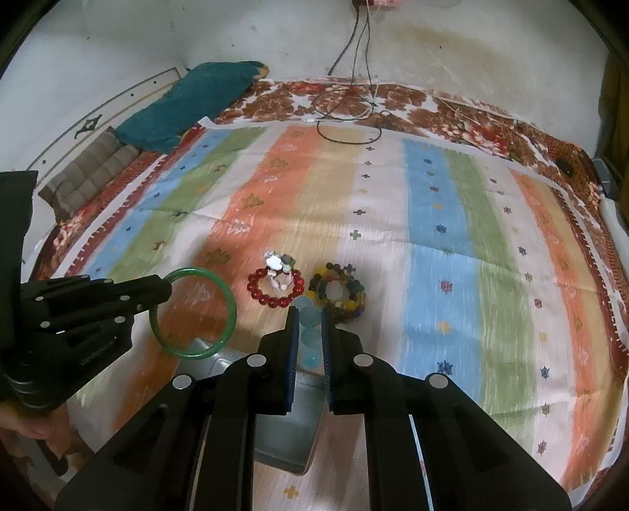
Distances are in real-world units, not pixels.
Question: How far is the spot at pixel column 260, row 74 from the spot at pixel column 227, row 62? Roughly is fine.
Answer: 189 millimeters.

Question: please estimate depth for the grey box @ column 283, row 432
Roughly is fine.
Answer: 204 millimeters.

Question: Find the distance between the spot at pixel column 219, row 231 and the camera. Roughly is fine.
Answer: 384 millimeters.

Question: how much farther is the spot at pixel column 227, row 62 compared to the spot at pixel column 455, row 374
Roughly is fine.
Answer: 569 millimeters.

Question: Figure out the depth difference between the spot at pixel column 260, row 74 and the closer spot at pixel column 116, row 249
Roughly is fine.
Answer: 463 millimeters.

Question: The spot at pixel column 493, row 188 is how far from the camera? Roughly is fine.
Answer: 450 millimeters.

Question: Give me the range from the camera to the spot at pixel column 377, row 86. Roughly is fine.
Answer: 738 millimeters.

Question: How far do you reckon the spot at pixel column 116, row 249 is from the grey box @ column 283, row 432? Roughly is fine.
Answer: 458 millimeters.

